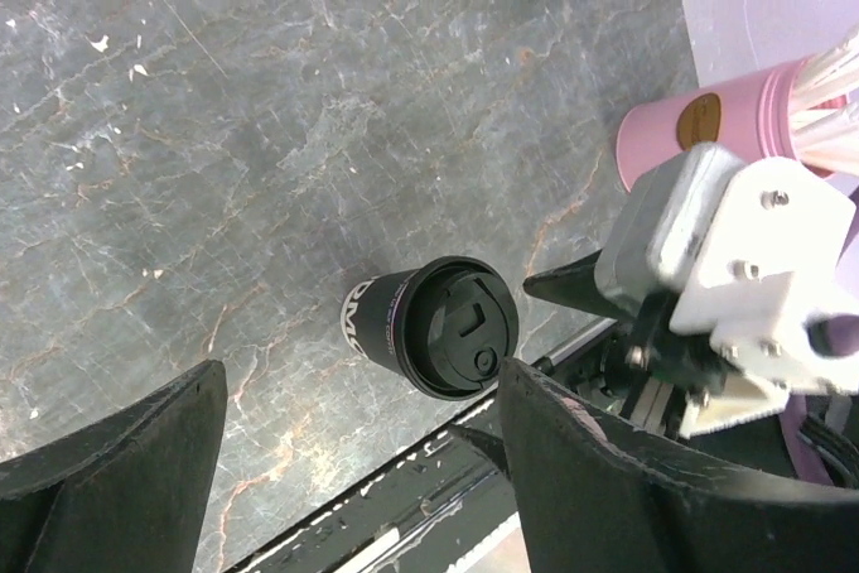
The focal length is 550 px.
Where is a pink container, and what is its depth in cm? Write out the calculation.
Location: (734, 112)
Edge pixels: (617, 142), (787, 110)
Size in pixels = √((787 − 617)² + (142 − 110)²) = 173 px
Actual size ≈ 14.8 cm
Distance = focal length × actual size ÷ size in pixels = 550 × 14.8 ÷ 173 = 47.1 cm
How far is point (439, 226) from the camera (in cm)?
45.8
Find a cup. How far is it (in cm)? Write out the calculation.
Location: (430, 316)
Edge pixels: (400, 373), (470, 258)
Size in pixels = √((470 − 400)² + (373 − 258)²) = 135 px
Actual size ≈ 8.2 cm
Distance = focal length × actual size ÷ size in pixels = 550 × 8.2 ÷ 135 = 33.4 cm
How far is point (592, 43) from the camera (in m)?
0.536
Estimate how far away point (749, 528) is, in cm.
5.2
